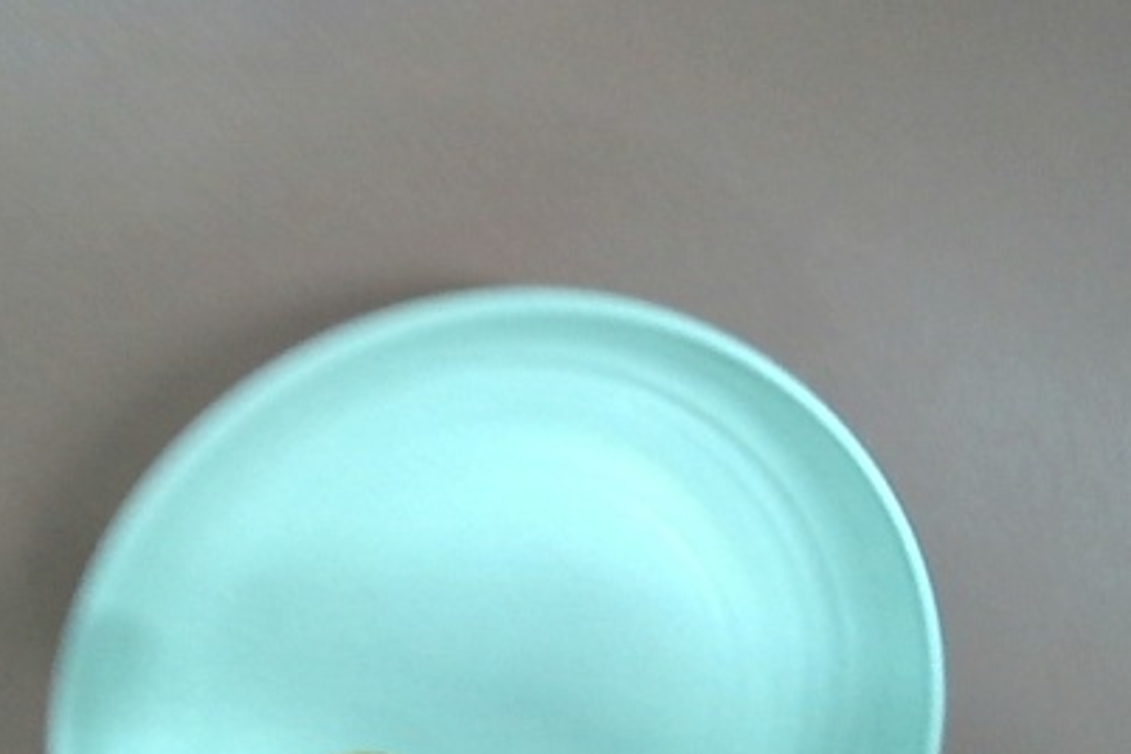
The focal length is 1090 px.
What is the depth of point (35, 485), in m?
0.24
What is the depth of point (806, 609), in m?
0.26
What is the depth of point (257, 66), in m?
0.23
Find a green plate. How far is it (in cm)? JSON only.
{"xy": [535, 547], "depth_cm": 25.1}
